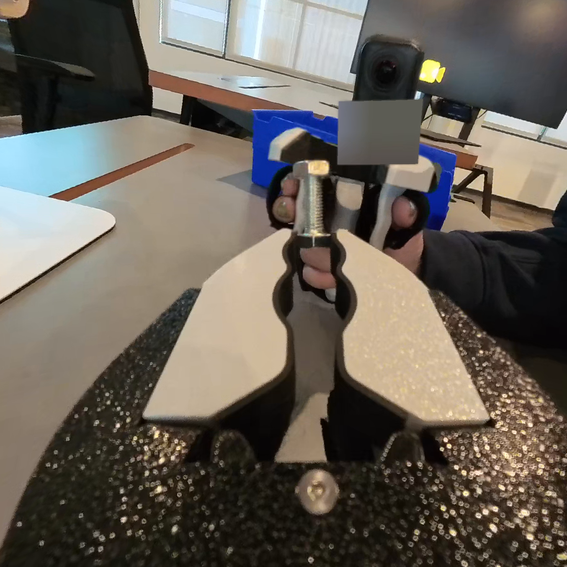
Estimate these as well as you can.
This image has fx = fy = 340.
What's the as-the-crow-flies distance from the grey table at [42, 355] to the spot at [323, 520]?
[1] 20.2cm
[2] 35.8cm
1
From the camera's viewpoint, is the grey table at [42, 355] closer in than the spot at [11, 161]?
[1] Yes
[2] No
1
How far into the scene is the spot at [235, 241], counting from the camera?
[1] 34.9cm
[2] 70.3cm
1
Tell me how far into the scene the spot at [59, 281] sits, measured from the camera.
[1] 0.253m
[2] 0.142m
1
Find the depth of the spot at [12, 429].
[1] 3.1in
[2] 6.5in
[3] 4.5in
2
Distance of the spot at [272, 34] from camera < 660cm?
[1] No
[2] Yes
2
